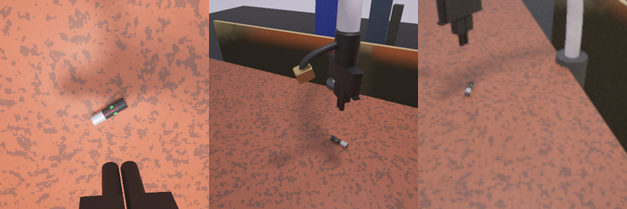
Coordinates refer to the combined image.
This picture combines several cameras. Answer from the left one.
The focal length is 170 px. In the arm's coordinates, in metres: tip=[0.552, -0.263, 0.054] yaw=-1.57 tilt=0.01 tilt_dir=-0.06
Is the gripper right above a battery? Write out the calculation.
Battery: pixel (108, 111)
Spot straight below the gripper: (110, 109)
Offset right in the picture ≈ -0.002 m
Offset up in the picture ≈ -0.003 m
Picture right, in the arm's axes = (cos(yaw), sin(yaw)) = (cos(-1.57), sin(-1.57)) = (0.001, -1.000)
Picture up, in the arm's axes = (-sin(yaw), cos(yaw)) = (1.000, 0.001)
Move = offset right × picture right + offset up × picture up = -0.002 × (0.001, -1.000) + (-0.003) × (1.000, 0.001) = (-0.003, 0.002) m
New position = tip + move = (0.552, -0.263) + (-0.003, 0.002) = (0.549, -0.261) m
Distance to move = √((-0.003)² + 0.002²) = 0.004 m
Lined up (within 0.02 m)? 0.004 < 0.02, so yes
